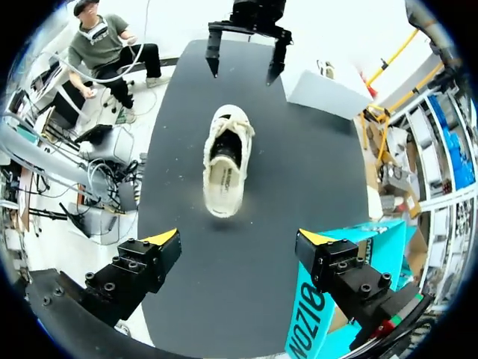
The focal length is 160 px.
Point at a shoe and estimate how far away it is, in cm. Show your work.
Location: (225, 161)
Endpoints: (203, 157), (248, 165)
Size in the image = sqrt((248 - 203)^2 + (165 - 157)^2) = 46 px
True size ≈ 8.4 cm
Distance from the camera = focal length * true size / size in the image = 160 * 8.4 / 46 = 29.2 cm
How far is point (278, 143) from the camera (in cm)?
39.9
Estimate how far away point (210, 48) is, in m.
0.182
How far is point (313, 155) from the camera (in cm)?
40.7
